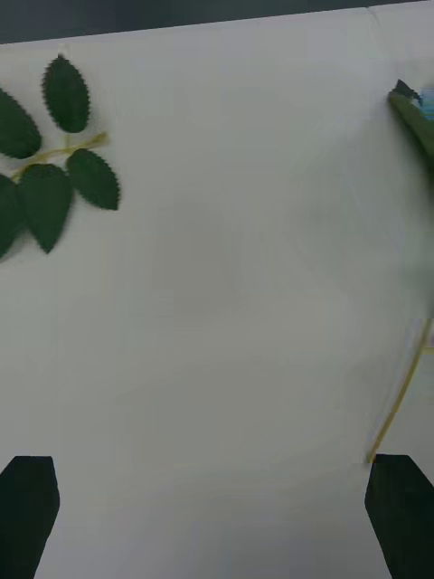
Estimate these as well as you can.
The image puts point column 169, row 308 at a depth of 23.9cm.
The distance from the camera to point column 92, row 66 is 25.8cm.
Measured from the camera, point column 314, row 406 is 24.4cm away.
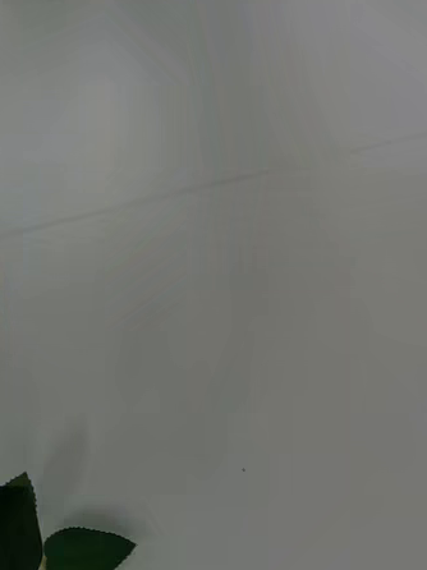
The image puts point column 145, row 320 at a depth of 36.7cm.
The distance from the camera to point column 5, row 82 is 47.3cm.
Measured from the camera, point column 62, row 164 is 42.8cm away.
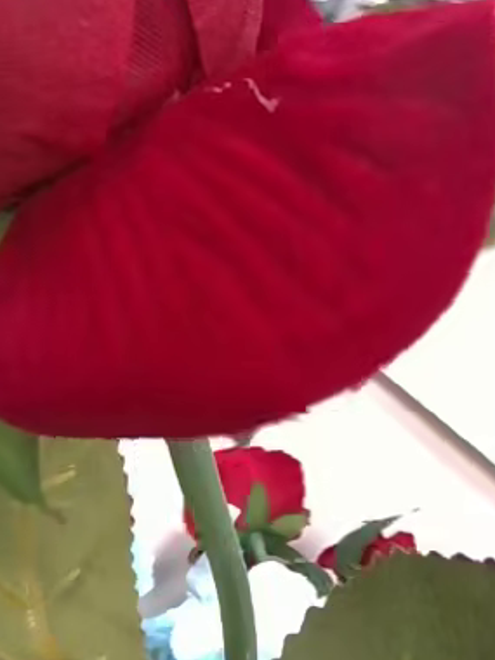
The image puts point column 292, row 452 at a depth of 57.3cm.
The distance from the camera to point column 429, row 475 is 60.9cm.
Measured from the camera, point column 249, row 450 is 44.8cm away.
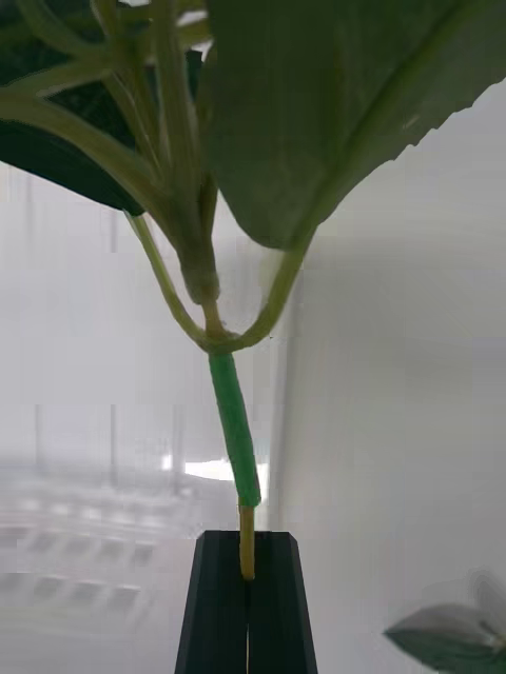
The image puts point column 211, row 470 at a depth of 30.7cm.
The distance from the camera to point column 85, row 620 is 25.2cm.
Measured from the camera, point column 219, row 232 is 27.7cm away.
